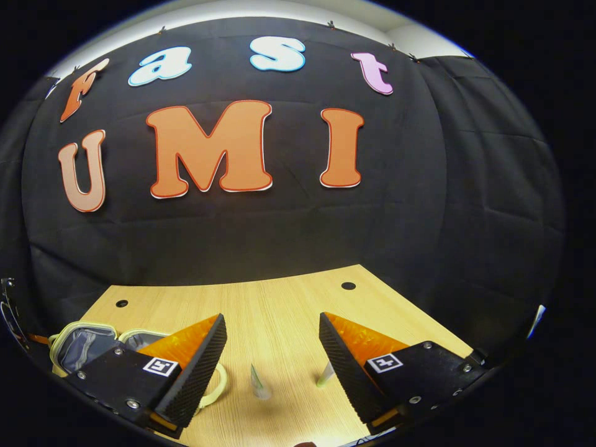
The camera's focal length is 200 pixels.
range to the bench at (x=278, y=310): 22.1 inches
direct distance the spot at pixel (x=268, y=122)–the bench at (x=278, y=310): 25.2 inches
point-to-point distance the spot at pixel (x=348, y=241)–the spot at pixel (x=241, y=316): 19.7 inches
depth reading for the spot at pixel (x=195, y=139): 18.0 inches
